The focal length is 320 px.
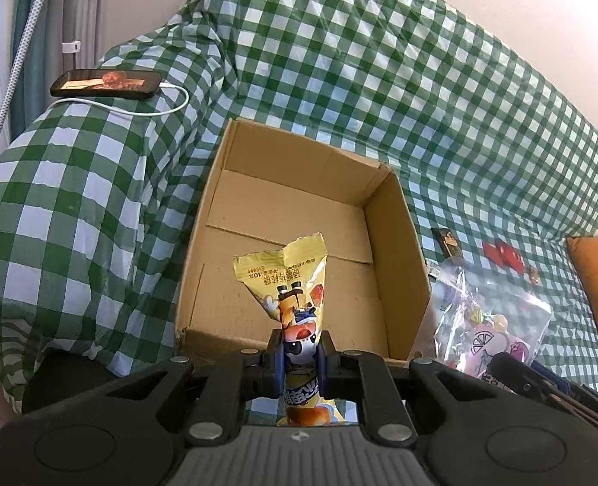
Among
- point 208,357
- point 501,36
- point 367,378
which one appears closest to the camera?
point 367,378

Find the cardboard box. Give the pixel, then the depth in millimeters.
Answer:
(397, 247), 461 millimeters

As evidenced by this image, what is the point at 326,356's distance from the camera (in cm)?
11.0

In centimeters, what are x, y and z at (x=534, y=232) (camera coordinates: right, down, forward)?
(77.0, -4.5, 84.7)

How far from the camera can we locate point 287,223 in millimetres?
501

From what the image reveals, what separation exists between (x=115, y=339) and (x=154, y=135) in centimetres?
26.3

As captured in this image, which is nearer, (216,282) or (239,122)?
(216,282)

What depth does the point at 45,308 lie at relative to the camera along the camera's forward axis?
0.676 ft

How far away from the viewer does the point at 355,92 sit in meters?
0.677

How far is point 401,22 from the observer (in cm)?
57.2

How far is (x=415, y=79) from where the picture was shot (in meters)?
0.650

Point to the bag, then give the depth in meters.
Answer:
(488, 316), 0.185 meters

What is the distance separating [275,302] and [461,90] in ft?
2.589

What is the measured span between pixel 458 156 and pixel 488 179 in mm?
132

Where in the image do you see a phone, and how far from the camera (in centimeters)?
(106, 84), 34.3 centimeters

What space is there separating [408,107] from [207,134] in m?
0.467

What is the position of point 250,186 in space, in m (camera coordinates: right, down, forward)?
(-0.079, -0.093, 0.521)

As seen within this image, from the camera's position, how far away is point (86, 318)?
25.8 centimetres

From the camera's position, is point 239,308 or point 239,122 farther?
point 239,122

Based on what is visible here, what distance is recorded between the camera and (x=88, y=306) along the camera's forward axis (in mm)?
260
